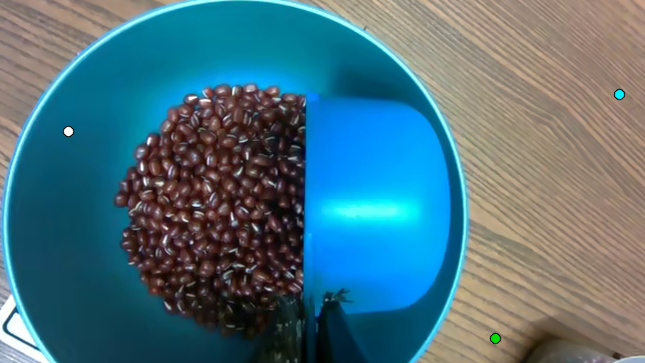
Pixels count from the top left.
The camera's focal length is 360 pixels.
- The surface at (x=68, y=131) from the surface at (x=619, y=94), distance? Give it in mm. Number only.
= 356
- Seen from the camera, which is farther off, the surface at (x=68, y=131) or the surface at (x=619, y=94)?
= surface at (x=619, y=94)
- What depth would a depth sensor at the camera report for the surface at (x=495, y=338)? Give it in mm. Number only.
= 265
